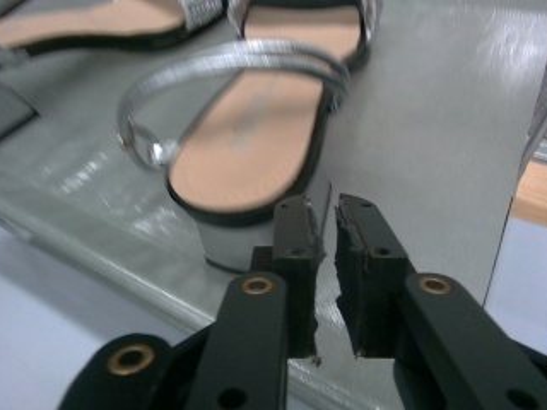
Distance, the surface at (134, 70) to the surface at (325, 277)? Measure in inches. Around 8.2 inches.
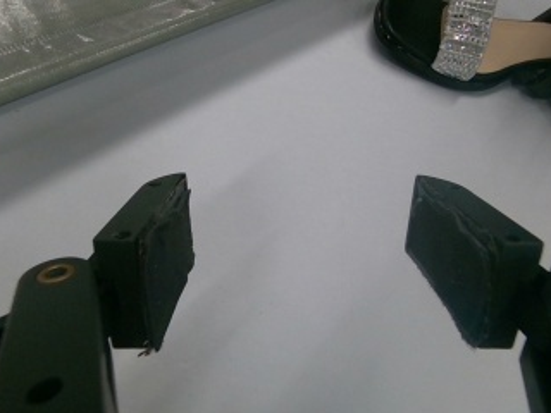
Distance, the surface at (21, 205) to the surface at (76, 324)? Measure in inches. Around 4.9 inches.
